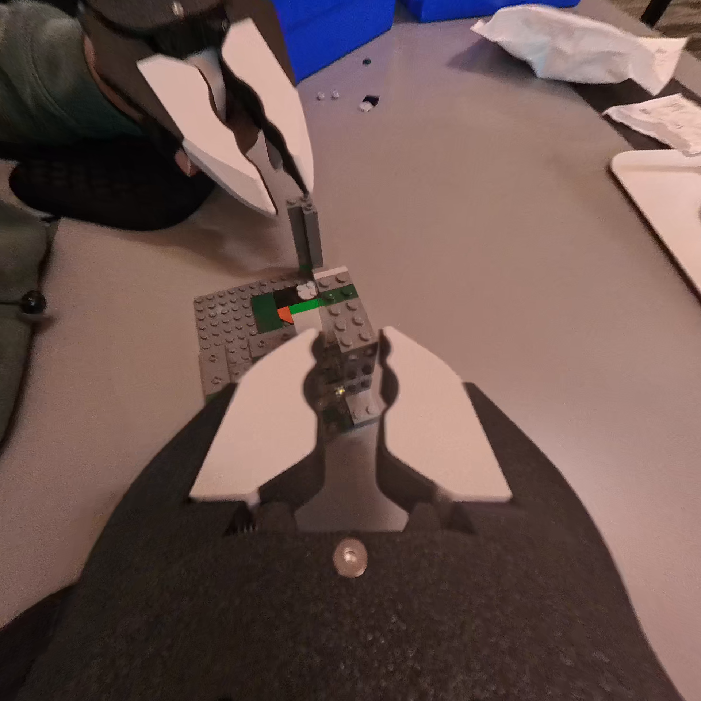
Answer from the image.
From where the picture was taken, the surface at (x=207, y=357) is about twenty centimetres away.
The surface at (x=542, y=391) lies at a distance from the surface at (x=474, y=486) of about sixteen centimetres.
Straight-line distance, the surface at (x=412, y=133) to the surface at (x=207, y=357): thirty-one centimetres.
Out of the surface at (x=474, y=486) and the surface at (x=412, y=133), closest to the camera is the surface at (x=474, y=486).
The distance between the lens and the surface at (x=542, y=391) is nineteen centimetres.
The surface at (x=523, y=140) lies at a distance from the surface at (x=261, y=237) of about twenty-nine centimetres.
Subtracting the depth of the surface at (x=261, y=237) from that of the surface at (x=523, y=140) gives six centimetres.
